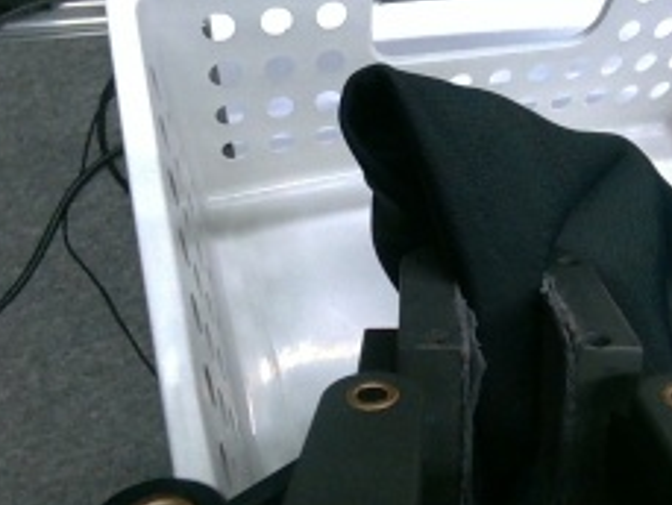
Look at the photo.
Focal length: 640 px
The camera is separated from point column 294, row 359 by 19.9cm.
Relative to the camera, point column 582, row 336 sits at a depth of 7.6cm.
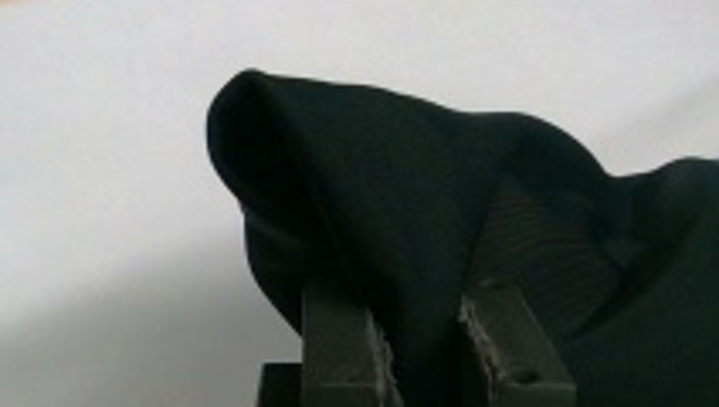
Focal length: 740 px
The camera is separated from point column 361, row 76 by 33.0cm.
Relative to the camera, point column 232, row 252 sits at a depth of 24.9cm.
